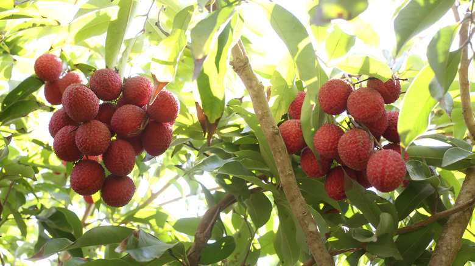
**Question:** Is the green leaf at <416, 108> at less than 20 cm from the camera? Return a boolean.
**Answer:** false

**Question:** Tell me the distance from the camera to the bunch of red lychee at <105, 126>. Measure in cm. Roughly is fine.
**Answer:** 59

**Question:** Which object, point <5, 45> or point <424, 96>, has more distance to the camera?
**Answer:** point <5, 45>

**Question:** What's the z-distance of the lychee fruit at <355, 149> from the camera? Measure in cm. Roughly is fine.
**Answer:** 53

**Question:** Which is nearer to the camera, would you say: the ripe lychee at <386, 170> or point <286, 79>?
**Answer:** ripe lychee at <386, 170>

